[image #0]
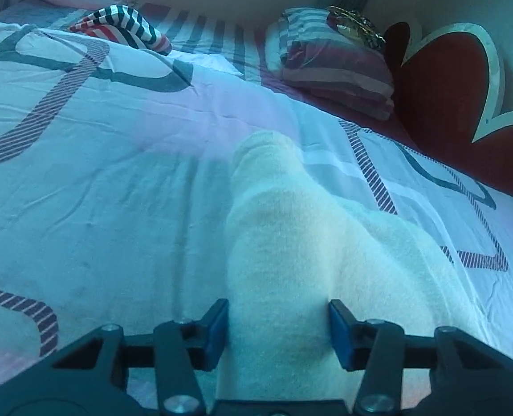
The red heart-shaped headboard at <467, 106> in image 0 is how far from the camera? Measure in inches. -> approximately 41.1 in
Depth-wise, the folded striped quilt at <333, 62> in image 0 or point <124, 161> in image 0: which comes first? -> point <124, 161> in image 0
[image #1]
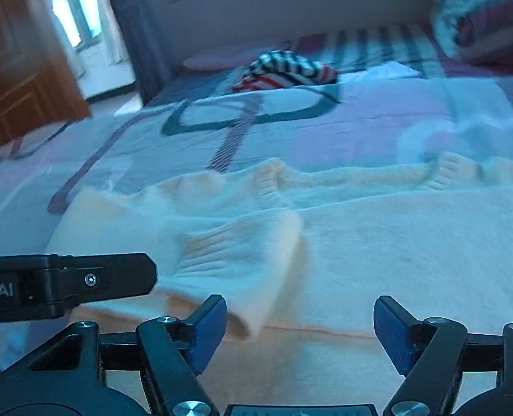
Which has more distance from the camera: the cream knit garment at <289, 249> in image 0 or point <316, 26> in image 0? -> point <316, 26> in image 0
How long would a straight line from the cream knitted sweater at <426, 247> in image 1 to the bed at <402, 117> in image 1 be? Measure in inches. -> approximately 7.6 in
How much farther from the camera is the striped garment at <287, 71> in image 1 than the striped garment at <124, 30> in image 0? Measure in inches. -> 8.8 in
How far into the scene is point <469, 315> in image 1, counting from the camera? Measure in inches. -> approximately 6.7 in
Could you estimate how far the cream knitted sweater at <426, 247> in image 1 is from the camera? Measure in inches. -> approximately 8.6 in
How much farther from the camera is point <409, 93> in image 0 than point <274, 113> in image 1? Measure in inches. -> 36.5 in
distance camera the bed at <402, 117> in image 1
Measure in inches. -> approximately 14.2 in
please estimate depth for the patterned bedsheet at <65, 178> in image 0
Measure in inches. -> approximately 7.6 in
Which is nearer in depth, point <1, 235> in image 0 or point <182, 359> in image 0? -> point <182, 359> in image 0
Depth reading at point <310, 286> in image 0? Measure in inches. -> approximately 5.3 in
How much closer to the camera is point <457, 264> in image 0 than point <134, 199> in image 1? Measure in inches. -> 2.4 in
